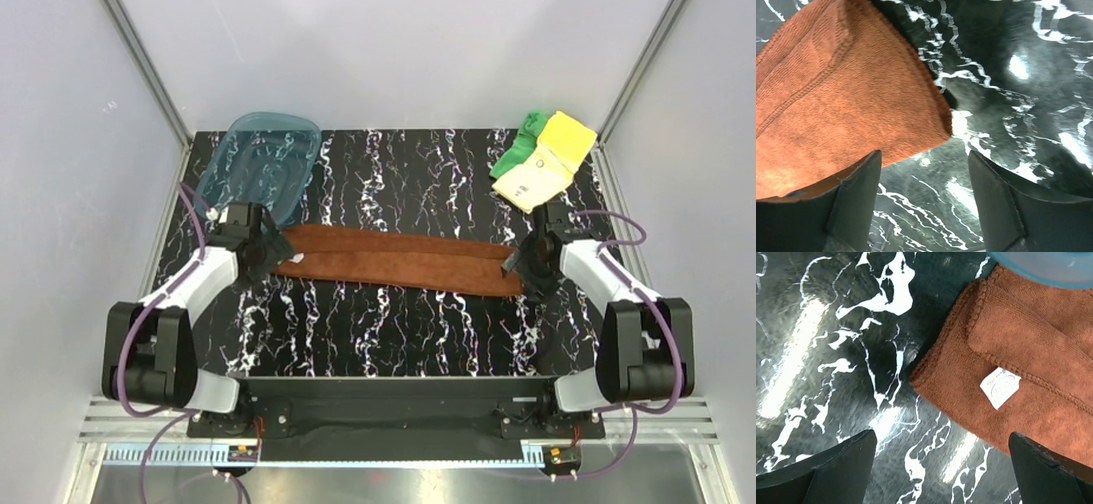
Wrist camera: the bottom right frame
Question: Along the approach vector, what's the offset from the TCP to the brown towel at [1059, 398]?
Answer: 0.067 meters.

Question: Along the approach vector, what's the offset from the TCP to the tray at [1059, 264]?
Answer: 0.031 meters.

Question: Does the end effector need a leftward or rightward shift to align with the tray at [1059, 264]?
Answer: Right.

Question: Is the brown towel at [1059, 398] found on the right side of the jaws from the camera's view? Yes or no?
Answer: Yes.

